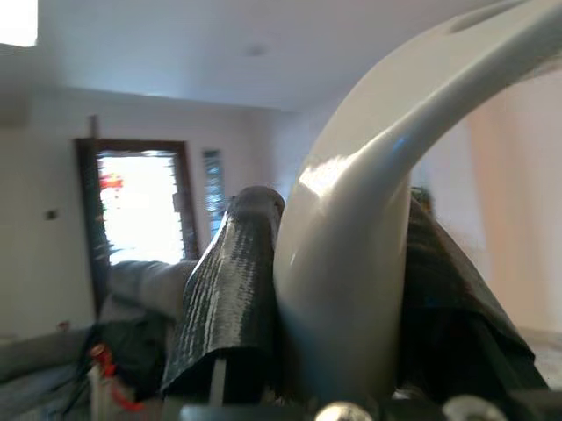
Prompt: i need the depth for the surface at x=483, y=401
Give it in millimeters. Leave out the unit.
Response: 66

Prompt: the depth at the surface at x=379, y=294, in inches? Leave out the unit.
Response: 2.2

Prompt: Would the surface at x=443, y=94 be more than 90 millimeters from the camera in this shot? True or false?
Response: false

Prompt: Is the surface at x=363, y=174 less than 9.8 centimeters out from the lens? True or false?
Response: true

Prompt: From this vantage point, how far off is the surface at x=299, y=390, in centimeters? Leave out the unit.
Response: 6.2

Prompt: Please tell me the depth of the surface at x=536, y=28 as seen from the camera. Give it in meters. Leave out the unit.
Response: 0.061

